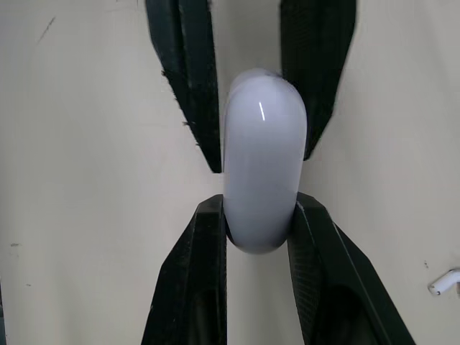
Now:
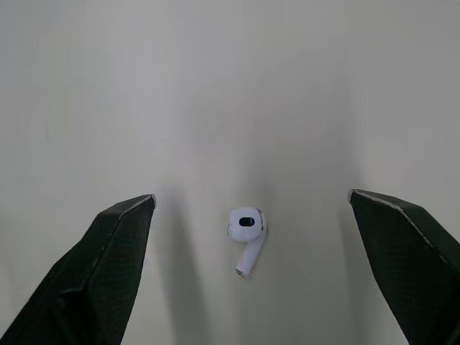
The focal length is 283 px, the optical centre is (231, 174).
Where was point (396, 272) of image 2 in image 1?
on the gripper
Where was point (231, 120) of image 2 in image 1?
out of view
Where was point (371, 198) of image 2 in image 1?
on the gripper
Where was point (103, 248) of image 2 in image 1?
on the gripper
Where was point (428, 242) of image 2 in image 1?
on the gripper
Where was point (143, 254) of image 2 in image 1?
on the gripper
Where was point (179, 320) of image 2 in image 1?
out of view
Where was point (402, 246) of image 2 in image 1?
on the gripper
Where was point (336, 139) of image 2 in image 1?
out of view
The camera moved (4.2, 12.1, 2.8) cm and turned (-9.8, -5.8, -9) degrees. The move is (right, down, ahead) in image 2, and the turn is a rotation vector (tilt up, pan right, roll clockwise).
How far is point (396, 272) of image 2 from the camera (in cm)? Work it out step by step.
In image 1: it moves with the camera, so can't triangulate
Depth by eye ≈ 7.4 cm
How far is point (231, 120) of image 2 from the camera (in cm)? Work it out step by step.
In image 1: out of view, so can't triangulate
Depth by eye ≈ 12.7 cm
